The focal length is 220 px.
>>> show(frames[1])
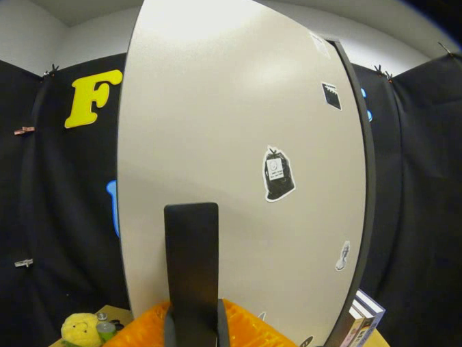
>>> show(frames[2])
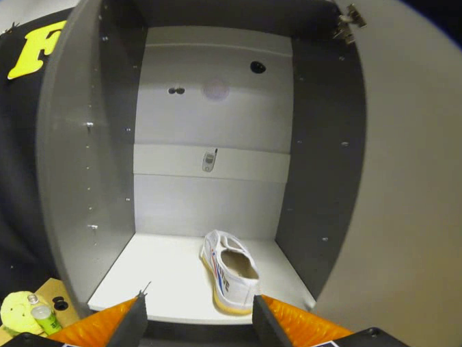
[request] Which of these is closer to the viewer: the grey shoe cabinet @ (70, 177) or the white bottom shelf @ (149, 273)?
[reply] the grey shoe cabinet
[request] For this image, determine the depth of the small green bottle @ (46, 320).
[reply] ~25.4 cm
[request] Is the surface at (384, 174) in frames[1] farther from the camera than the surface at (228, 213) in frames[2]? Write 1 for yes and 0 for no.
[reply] 1
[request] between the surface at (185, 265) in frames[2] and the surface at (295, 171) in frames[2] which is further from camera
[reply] the surface at (295, 171) in frames[2]
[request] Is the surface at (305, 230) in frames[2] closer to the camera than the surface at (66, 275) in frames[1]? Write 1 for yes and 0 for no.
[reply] 1
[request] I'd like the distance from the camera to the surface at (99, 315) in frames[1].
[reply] ~40.4 cm
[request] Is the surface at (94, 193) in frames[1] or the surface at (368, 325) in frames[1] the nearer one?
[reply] the surface at (368, 325) in frames[1]
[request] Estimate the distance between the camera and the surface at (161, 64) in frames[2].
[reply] ~43.2 cm
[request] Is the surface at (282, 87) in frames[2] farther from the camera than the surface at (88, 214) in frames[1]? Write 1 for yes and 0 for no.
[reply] 0
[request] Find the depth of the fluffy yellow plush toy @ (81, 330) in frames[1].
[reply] ~37.4 cm
